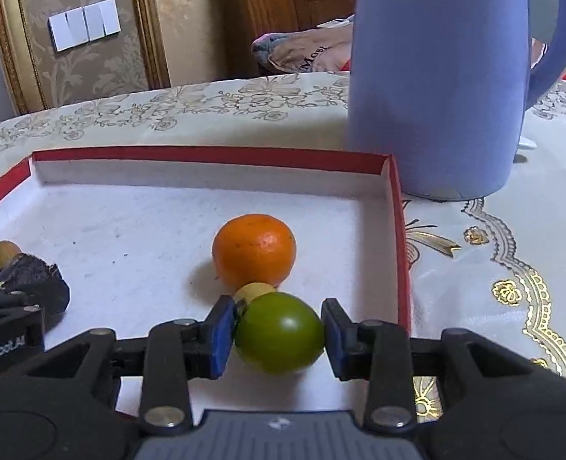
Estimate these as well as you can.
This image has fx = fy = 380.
Query: Pick the farther one: the round green fruit at pixel (278, 332) or the blue kettle at pixel (454, 39).
Result: the blue kettle
Query: I want to know how far the round green fruit at pixel (278, 332) is from the blue kettle at pixel (454, 39). Use millimetres. No need to be exact.
Result: around 211 millimetres
Query: Work out whether the spot at pixel (226, 51) or the spot at pixel (556, 260) is the more distant one.
Result: the spot at pixel (226, 51)
Query: I need the depth offset of the patterned tablecloth at pixel (547, 246) relative to the spot at pixel (331, 346), please. Use millimetres. No need to be exact.
Result: around 107 millimetres
